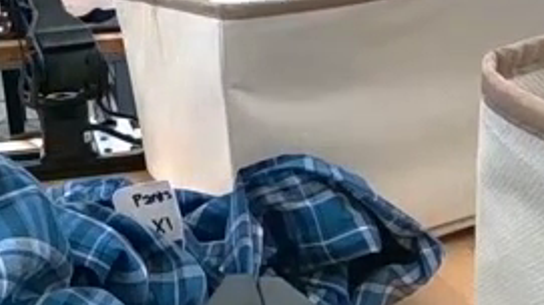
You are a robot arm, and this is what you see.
farther target (the point at (416, 75), the point at (61, 261)): The point at (416, 75).
more distant of the point at (189, 161) / the point at (396, 213): The point at (189, 161).
the point at (83, 69) depth estimate: 707 mm.
3D distance between the point at (83, 69) and the point at (402, 241): 417 mm.
